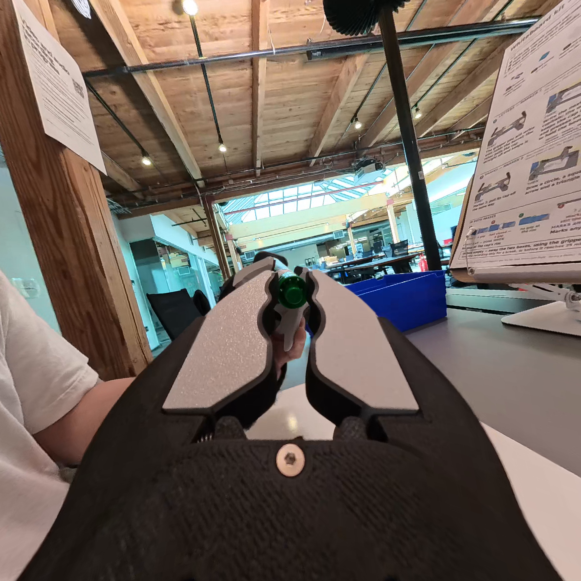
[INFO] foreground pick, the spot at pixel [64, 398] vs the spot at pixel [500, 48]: the spot at pixel [64, 398]
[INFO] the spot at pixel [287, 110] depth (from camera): 3.8 m
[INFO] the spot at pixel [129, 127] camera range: 3.4 m
